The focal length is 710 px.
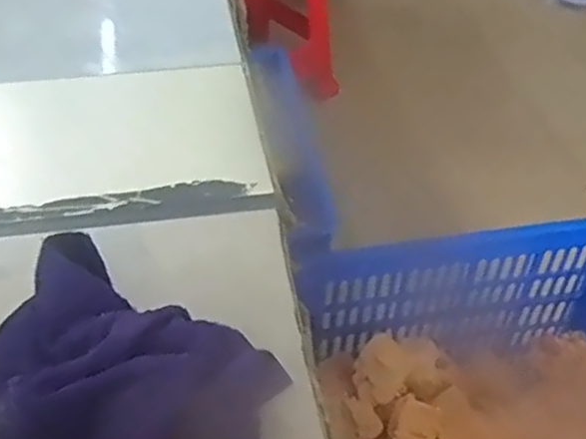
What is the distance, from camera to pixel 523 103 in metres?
1.860

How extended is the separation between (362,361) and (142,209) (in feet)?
2.054

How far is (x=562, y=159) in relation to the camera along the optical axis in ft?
5.872

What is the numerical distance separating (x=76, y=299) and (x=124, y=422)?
8.0 cm

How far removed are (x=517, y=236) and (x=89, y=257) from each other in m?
0.710

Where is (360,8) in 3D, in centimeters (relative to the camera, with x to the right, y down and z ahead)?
(24.0, -74.5, 246.4)

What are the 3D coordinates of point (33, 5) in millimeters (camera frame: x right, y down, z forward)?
(-218, -180, 587)

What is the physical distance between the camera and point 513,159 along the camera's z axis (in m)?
1.796

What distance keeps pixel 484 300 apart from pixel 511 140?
3.080ft

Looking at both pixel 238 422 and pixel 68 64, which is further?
pixel 68 64

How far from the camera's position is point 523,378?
102.4 centimetres

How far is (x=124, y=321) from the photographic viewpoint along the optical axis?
29.5 centimetres

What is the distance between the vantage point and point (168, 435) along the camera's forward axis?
0.899 feet

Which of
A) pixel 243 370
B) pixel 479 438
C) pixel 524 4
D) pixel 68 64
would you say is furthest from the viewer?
pixel 524 4

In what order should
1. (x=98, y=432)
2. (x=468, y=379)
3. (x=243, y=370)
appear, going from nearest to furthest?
(x=98, y=432) < (x=243, y=370) < (x=468, y=379)

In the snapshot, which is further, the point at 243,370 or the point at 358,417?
the point at 358,417

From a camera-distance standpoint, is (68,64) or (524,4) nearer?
(68,64)

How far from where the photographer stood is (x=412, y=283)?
95.5cm

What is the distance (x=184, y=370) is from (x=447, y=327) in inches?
31.62

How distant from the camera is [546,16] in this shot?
2.018 m

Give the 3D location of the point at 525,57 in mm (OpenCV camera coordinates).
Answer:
(640, -447, 1926)

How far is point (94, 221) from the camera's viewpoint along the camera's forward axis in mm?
400

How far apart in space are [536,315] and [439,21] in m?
1.355
